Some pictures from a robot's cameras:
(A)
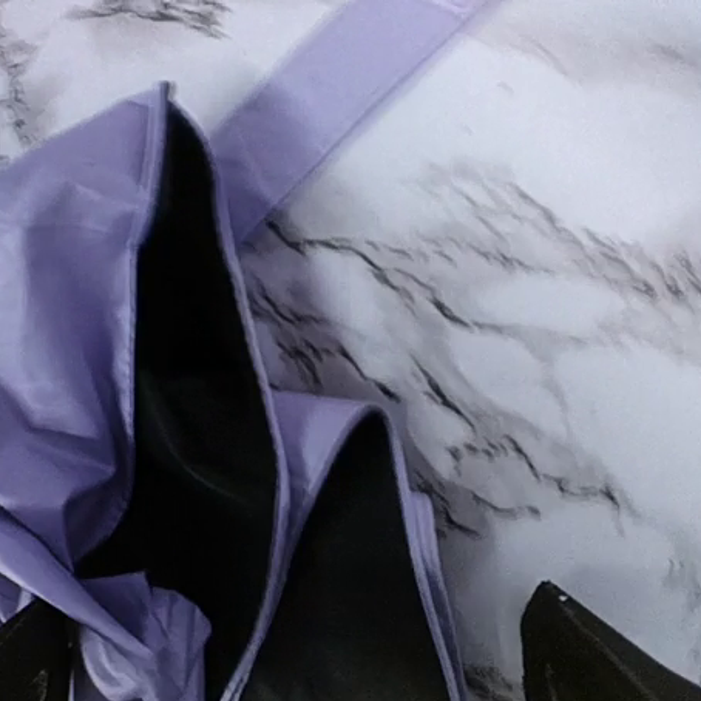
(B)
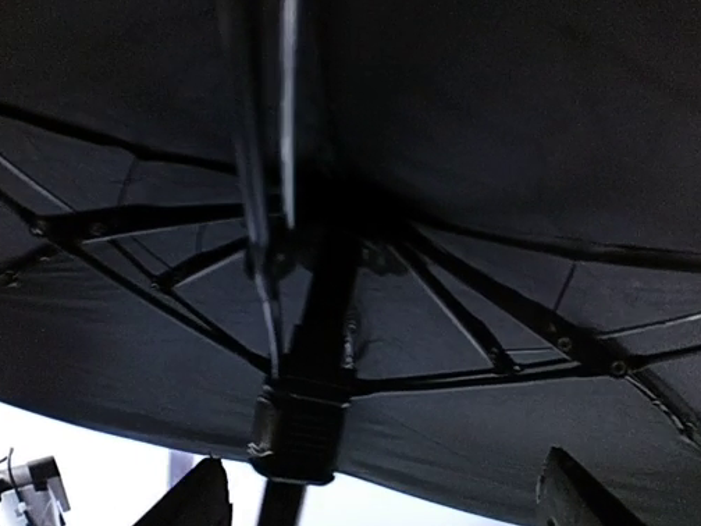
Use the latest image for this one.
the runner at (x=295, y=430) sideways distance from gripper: 1.8 cm left
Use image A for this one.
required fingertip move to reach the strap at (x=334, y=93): 1.0 cm right / 9.6 cm up / 7.1 cm forward
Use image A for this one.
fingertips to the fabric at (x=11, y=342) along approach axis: 2.3 cm
